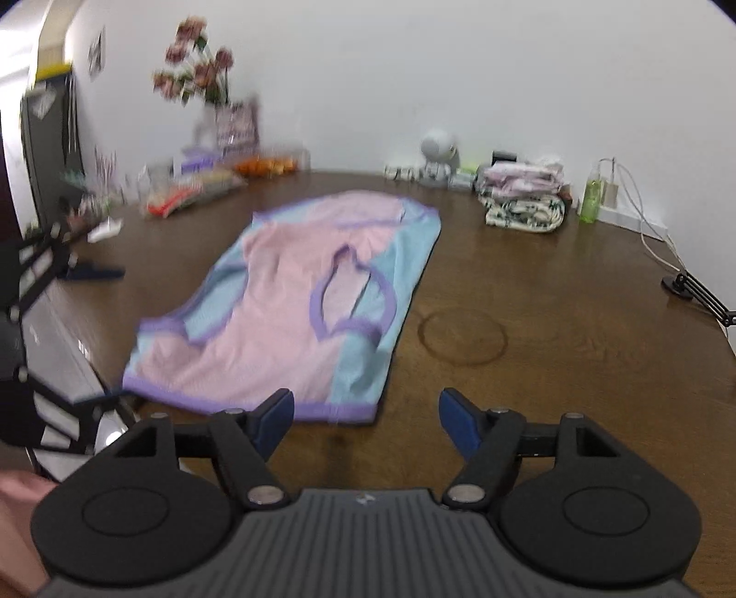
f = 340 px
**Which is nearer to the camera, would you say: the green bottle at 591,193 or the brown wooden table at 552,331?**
the brown wooden table

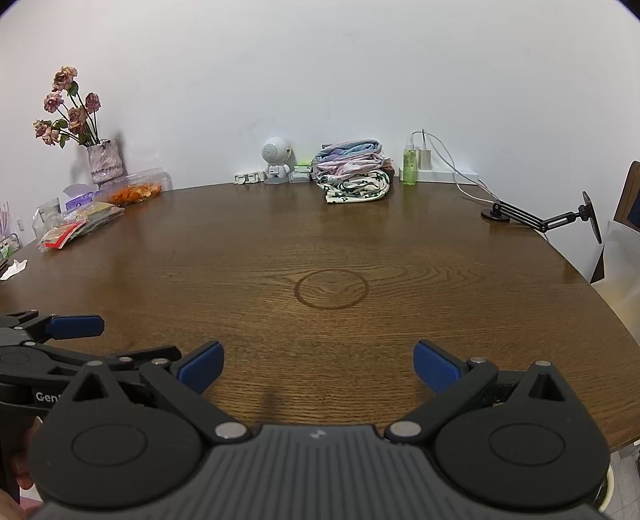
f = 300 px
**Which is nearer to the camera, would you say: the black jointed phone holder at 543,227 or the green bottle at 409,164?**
the black jointed phone holder

